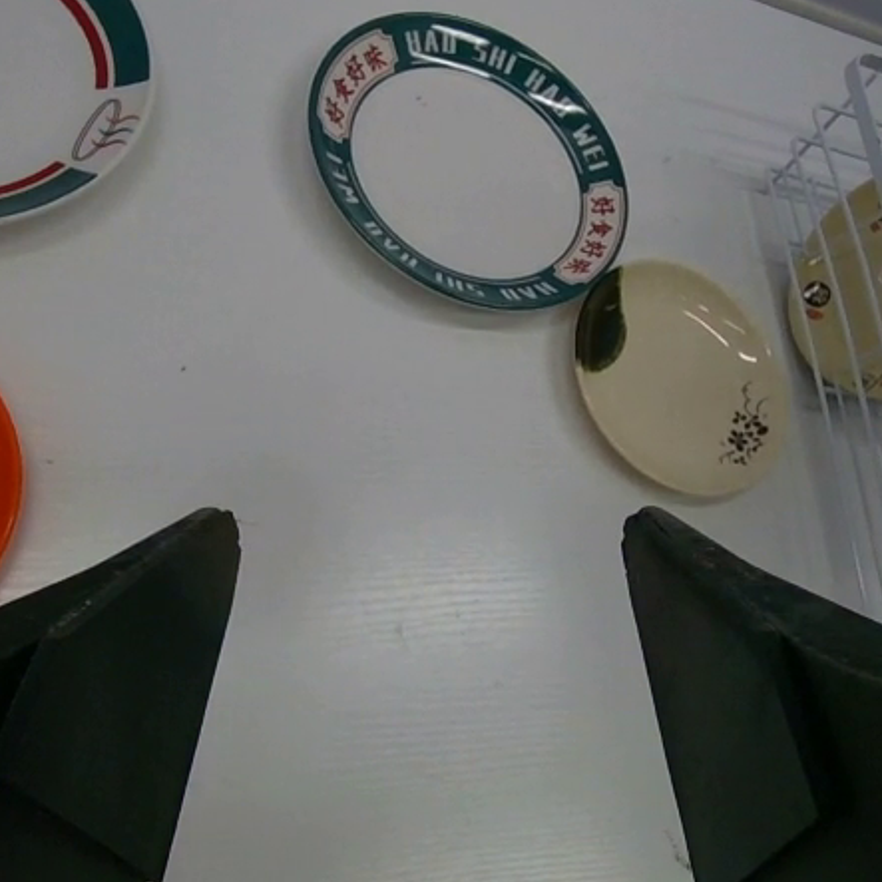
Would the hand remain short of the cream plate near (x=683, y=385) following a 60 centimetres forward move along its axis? No
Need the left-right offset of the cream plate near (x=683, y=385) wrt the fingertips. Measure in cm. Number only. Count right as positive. 14.2
